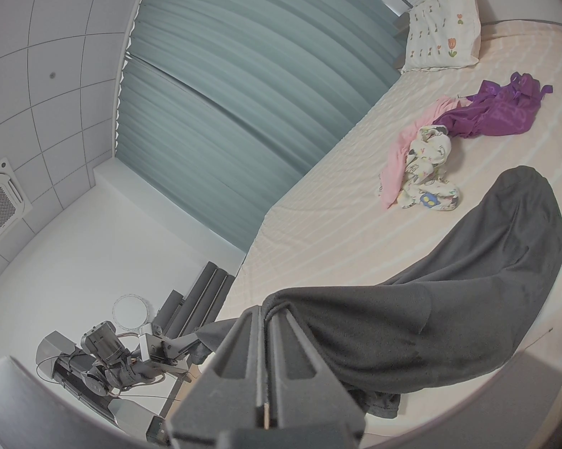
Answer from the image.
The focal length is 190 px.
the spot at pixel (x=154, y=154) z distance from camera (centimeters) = 207.4
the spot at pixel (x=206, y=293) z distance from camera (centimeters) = 237.0
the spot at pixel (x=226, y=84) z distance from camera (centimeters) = 138.8
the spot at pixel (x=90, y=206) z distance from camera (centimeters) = 201.3
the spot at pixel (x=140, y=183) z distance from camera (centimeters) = 240.3
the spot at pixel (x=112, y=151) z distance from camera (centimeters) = 215.1
